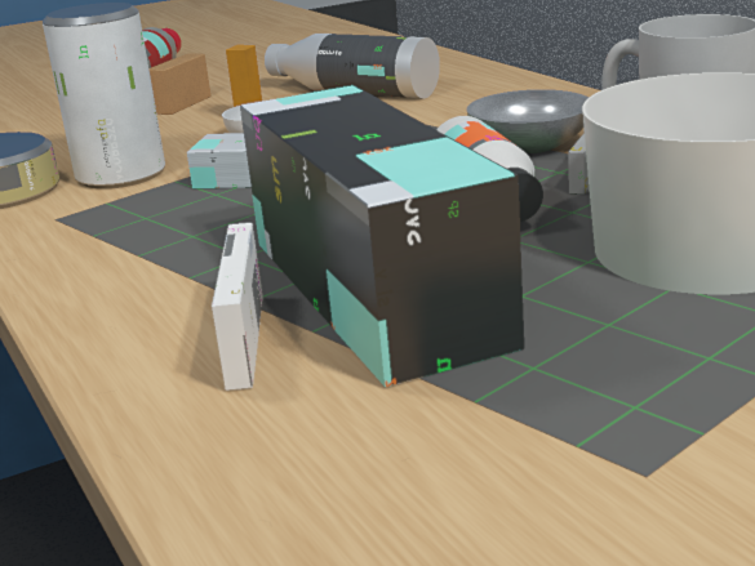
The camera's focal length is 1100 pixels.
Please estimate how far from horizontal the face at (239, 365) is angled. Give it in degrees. 90
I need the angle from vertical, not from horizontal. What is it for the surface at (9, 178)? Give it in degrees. 0
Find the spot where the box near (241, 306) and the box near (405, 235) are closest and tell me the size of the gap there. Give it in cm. 2.0
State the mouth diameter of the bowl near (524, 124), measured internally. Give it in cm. 8.4
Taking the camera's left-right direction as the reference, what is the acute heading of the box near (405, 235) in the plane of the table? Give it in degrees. 68
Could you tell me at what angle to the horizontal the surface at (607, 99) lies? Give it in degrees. 86
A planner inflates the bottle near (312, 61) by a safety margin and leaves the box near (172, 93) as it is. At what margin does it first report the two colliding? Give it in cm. 5.3
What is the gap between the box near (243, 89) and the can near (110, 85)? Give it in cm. 11.2
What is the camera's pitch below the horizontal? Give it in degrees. 24
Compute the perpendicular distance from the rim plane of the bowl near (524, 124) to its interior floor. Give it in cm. 2.3
